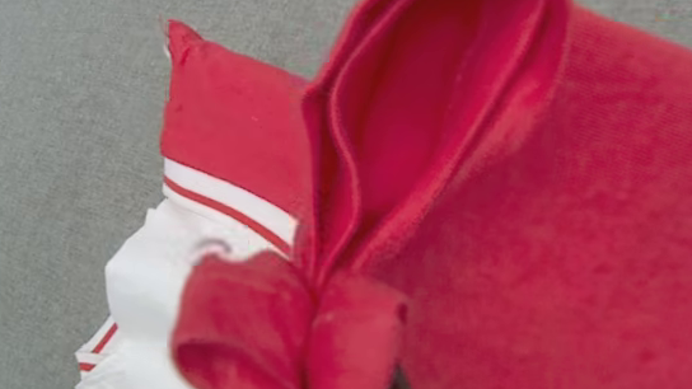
Prompt: Is the gap between the camera and the garment at (683, 287) smaller than 30 cm?
Response: Yes.

Prompt: Quick one: depth of pixel (5, 332)? Use a full sentence.
Response: In this image, the depth of pixel (5, 332) is roughly 31.1 cm.

Prompt: Which one's nearer, pixel (193, 145) or pixel (1, 103)? Use a full sentence.
Response: In the comparison between pixel (193, 145) and pixel (1, 103), the closer to the camera is pixel (193, 145).

Prompt: Please tell me the depth of pixel (223, 148) as seen from the camera. Use a full sentence.
Response: The camera depth at pixel (223, 148) is 23.2 cm.

Prompt: Where along the depth axis is pixel (188, 89), counting from the camera? Use a full sentence.
Response: Relative to the camera, pixel (188, 89) sits at a depth of 23.9 cm.

Prompt: Which of pixel (97, 94) and pixel (19, 37) is at the front, depth-wise? Use a full sentence.
Response: Between pixel (97, 94) and pixel (19, 37), the one that comes first in depth is pixel (97, 94).

Prompt: If you measured straight from the garment at (683, 287) to pixel (193, 145) with a ruler, what would you get? Use a full sentence.
Response: The vector from the garment at (683, 287) to pixel (193, 145) has a length of 16.8 cm.

